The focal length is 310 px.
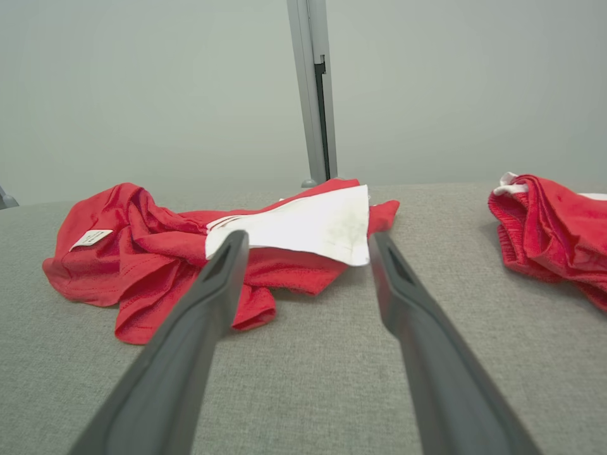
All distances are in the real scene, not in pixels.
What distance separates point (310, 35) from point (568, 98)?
1.616 ft

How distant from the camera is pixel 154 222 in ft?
1.001

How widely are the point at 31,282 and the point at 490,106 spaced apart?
29.28 inches

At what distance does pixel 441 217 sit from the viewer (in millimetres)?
321

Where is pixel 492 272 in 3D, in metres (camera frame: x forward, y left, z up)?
(0.241, -0.152, -0.036)

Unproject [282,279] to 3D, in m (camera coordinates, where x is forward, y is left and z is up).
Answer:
(0.225, 0.015, -0.038)

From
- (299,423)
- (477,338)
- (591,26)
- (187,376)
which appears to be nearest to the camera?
(187,376)

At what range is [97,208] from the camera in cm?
30.0

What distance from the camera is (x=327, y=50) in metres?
0.576

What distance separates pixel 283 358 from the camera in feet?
0.661

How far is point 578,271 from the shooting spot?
19.6 centimetres

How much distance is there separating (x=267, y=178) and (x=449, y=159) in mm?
409

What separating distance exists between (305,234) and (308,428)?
4.73 inches

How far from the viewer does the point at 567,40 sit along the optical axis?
19.21 inches

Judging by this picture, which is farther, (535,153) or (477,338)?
(535,153)

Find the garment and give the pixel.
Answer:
[162,253]

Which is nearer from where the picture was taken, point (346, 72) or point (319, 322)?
point (319, 322)

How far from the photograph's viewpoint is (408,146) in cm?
64.4
